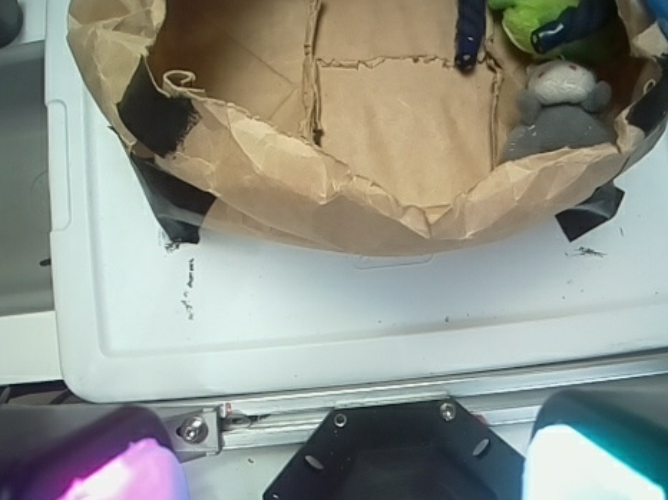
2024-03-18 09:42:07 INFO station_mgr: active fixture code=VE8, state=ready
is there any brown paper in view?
Yes, there is.

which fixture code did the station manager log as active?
The active fixture code is VE8.

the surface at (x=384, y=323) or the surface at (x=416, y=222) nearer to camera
the surface at (x=416, y=222)

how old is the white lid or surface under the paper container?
I can't tell its age from the photo.

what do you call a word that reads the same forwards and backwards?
It's called a palindrome.

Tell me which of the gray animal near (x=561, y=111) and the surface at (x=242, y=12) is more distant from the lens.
the surface at (x=242, y=12)

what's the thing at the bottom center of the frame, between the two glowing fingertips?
It's a black angular plate or bracket, fixed near a metal rail.

